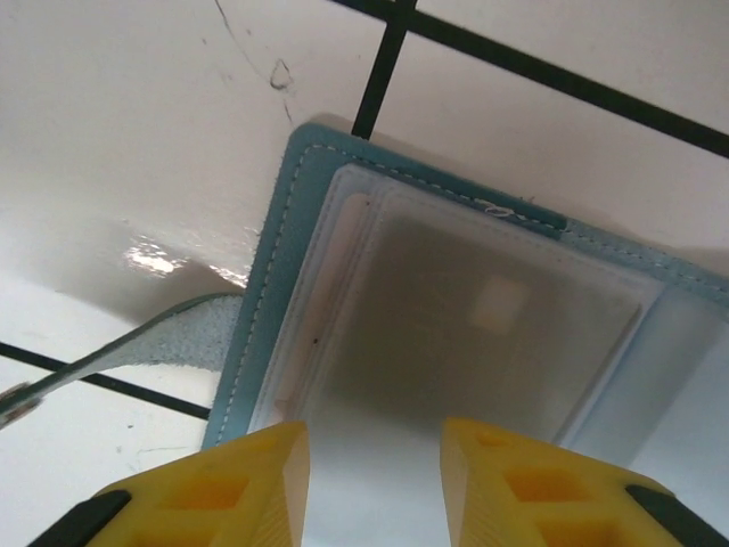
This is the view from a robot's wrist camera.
Which appears later when sweeping across the photo from left to right, the wallet at pixel (268, 286) or the pale card at pixel (499, 303)? Format: JSON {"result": "the pale card"}
Sliding the pale card at pixel (499, 303) away from the wallet at pixel (268, 286)? Push it left or right, as the camera sees it? Format: JSON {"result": "right"}
